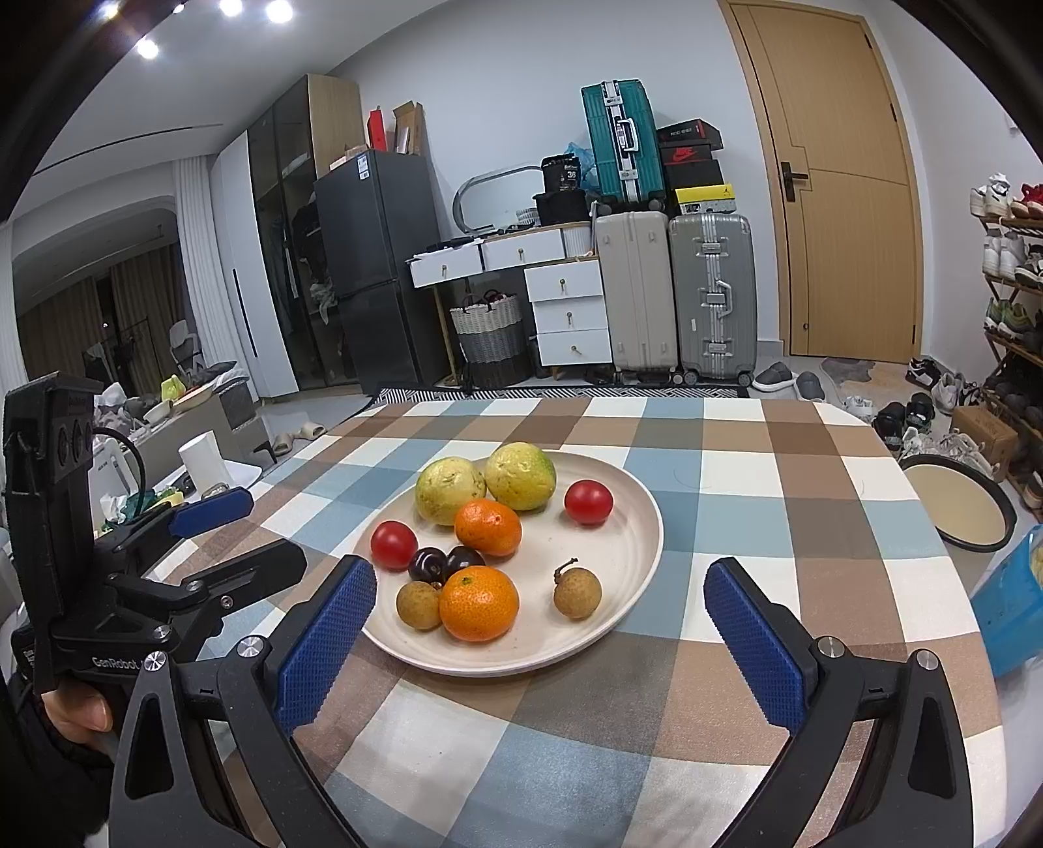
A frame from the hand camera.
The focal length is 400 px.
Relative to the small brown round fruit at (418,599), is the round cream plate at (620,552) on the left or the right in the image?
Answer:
Right.
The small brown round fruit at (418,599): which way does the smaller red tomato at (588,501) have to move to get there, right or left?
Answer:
Left.
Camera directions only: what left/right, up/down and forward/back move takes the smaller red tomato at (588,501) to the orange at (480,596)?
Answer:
5.9 centimetres left; 3.7 centimetres down; 7.1 centimetres back.
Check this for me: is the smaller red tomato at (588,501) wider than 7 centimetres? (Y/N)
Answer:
N.
